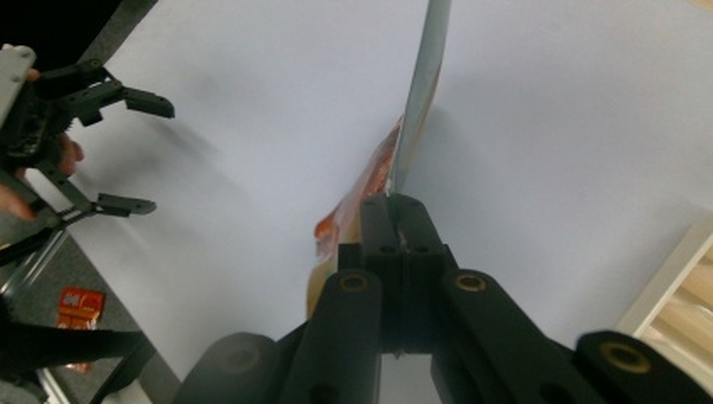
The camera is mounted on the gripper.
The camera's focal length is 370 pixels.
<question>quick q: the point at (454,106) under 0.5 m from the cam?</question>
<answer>yes</answer>
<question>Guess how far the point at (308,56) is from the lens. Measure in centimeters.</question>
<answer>35 cm</answer>
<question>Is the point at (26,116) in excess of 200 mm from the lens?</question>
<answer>yes</answer>
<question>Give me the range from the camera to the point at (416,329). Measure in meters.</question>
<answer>0.08 m</answer>
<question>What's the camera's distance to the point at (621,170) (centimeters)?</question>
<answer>26 cm</answer>
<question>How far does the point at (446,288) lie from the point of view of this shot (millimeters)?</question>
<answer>73 mm</answer>
